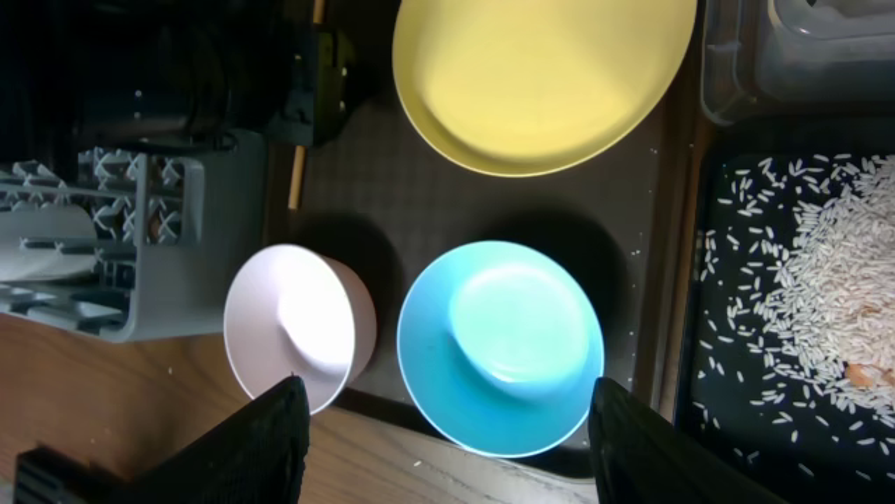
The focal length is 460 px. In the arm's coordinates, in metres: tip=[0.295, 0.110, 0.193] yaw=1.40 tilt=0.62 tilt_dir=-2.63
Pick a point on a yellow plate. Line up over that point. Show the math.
Yellow plate: pixel (533, 77)
Where the gripper would land: (576, 320)
Error right in the image ~ -0.027 m
Error up in the image ~ 0.152 m
Image right, in the arm's axes = (cos(yaw), sin(yaw)) = (cos(1.40), sin(1.40)) = (0.170, 0.985)
Image up, in the arm's axes = (-sin(yaw), cos(yaw)) = (-0.985, 0.170)
Move = error right * image right + error up * image up = -0.027 * (0.170, 0.985) + 0.152 * (-0.985, 0.170) = (-0.154, -0.001) m
Goal = tip + move = (0.295, 0.110) + (-0.154, -0.001) = (0.141, 0.109) m
Distance to move = sqrt((-0.154)**2 + (-0.001)**2) = 0.154 m
Lined up before the move (within 0.02 m)? 0.154 >= 0.02, so no
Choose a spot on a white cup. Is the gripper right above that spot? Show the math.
White cup: pixel (299, 314)
Where the gripper would land: (576, 320)
Error right in the image ~ -0.215 m
Error up in the image ~ -0.008 m
Image right, in the arm's axes = (cos(yaw), sin(yaw)) = (cos(1.40), sin(1.40)) = (0.170, 0.985)
Image up, in the arm's axes = (-sin(yaw), cos(yaw)) = (-0.985, 0.170)
Move = error right * image right + error up * image up = -0.215 * (0.170, 0.985) + (-0.008) * (-0.985, 0.170) = (-0.029, -0.213) m
Goal = tip + move = (0.295, 0.110) + (-0.029, -0.213) = (0.266, -0.103) m
Distance to move = sqrt((-0.029)**2 + (-0.213)**2) = 0.215 m
Lined up (within 0.02 m)? 0.215 >= 0.02, so no
